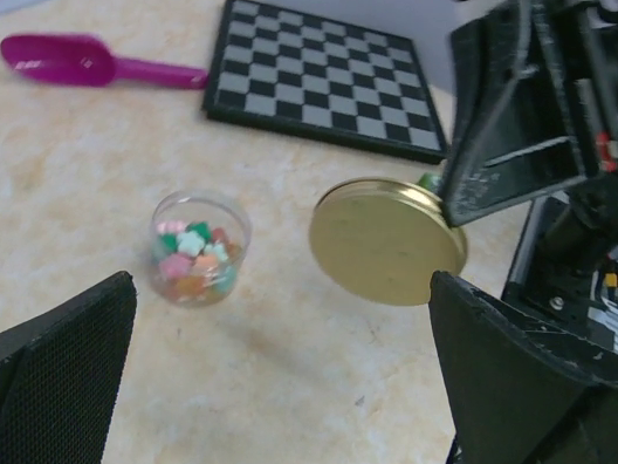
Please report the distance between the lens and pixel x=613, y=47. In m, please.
Around 0.295 m.
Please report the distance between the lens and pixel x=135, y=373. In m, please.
Around 0.379 m.
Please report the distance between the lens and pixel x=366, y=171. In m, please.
Around 0.615 m.
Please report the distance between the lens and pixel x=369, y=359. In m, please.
Around 0.444 m.
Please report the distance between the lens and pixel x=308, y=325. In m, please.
Around 0.449 m.
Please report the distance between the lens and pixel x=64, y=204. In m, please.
Around 0.462 m.
